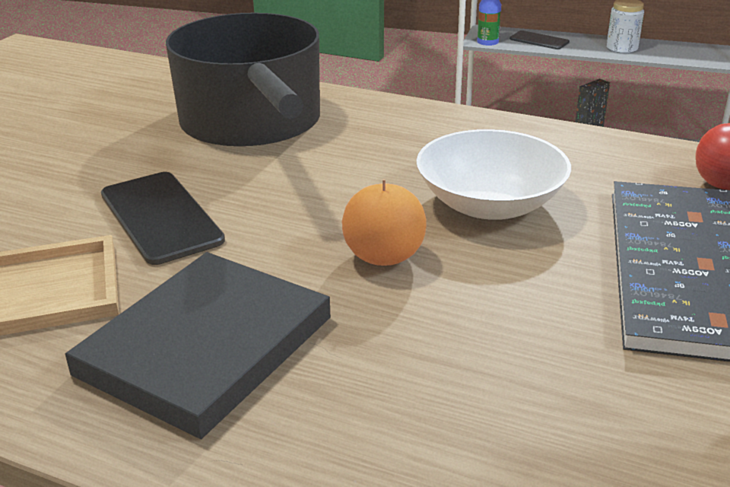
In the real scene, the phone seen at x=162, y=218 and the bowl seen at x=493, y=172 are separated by 0.327 meters, point to point.
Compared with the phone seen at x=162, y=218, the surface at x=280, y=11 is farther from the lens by 2.427 meters.
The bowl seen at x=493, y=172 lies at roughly 0.873 meters from the camera.
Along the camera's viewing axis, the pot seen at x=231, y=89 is 0.912 meters out.
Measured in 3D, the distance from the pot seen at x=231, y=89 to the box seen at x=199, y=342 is 0.366 meters.
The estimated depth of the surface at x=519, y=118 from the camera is 1.002 meters.
